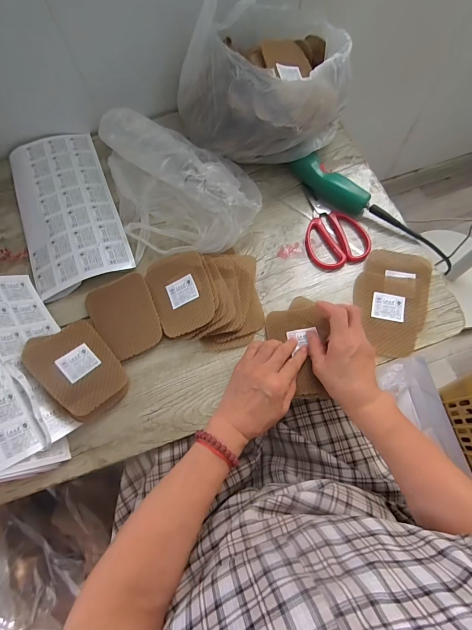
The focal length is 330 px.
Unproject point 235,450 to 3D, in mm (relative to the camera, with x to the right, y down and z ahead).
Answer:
(0, 163, 392)

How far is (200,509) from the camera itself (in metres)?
0.356

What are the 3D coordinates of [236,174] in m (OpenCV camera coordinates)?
(0.001, -0.239, 0.558)

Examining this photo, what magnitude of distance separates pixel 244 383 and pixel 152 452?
16.9cm

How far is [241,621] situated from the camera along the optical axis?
21.6 centimetres

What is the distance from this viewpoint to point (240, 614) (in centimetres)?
22.1

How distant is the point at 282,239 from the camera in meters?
0.554

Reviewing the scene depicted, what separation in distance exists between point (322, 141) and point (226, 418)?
0.475 metres

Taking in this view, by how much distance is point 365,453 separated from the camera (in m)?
0.470

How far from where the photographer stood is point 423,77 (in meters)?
0.973

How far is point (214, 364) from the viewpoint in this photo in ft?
1.572

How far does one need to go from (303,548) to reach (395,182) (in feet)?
4.328

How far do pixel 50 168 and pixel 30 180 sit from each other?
0.135ft

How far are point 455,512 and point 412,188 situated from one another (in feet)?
4.037

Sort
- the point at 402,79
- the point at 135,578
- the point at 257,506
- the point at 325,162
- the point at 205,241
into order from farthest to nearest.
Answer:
the point at 402,79, the point at 325,162, the point at 205,241, the point at 257,506, the point at 135,578

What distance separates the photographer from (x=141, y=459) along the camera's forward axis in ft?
1.525

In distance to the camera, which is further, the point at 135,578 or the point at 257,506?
the point at 257,506

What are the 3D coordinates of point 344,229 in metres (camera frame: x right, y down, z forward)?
(0.183, -0.144, 0.550)

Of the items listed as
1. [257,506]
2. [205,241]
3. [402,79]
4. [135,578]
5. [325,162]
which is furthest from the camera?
[402,79]

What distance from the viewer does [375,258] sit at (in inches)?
20.45

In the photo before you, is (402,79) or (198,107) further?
(402,79)

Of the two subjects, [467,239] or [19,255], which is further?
[467,239]

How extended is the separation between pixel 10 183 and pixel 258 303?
54.1 centimetres
